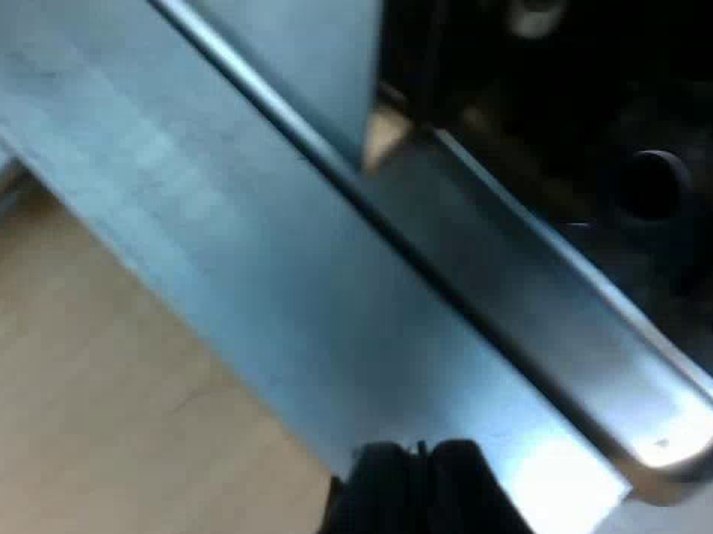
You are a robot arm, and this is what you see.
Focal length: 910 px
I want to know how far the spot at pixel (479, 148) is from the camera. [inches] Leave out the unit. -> 9.4
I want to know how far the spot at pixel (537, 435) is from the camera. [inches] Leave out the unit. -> 9.0
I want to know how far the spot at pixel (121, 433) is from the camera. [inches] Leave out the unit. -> 10.7
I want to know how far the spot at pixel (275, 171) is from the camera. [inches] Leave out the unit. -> 9.2
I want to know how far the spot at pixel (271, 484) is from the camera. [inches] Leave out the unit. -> 10.7
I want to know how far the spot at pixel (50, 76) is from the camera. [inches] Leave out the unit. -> 9.2
